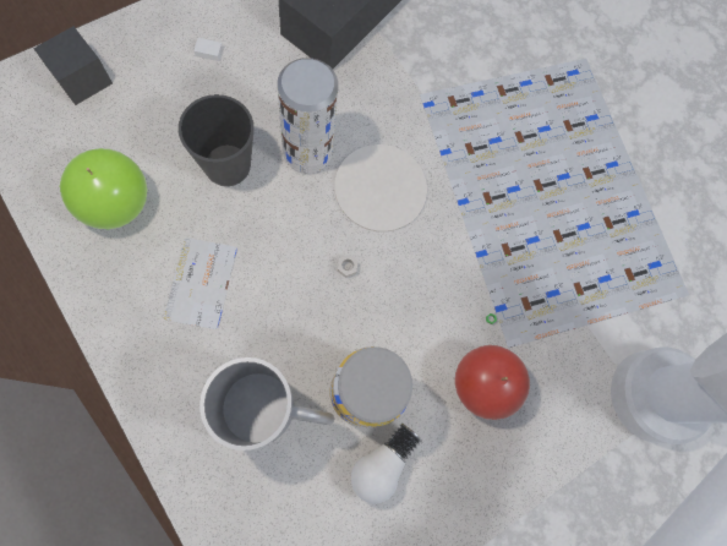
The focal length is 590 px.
The estimated depth of the mug at [251, 404] from the camera is 55 centimetres.
The spot at [561, 276] appears at a camera distance of 62 centimetres.
Of the spot at [4, 245] and the spot at [386, 371], the one sitting further away is the spot at [4, 245].
The card at [201, 283] lies at roughly 58 centimetres from the camera.
Out of the spot at [242, 541] and the spot at [545, 87], the one further from the camera is the spot at [545, 87].
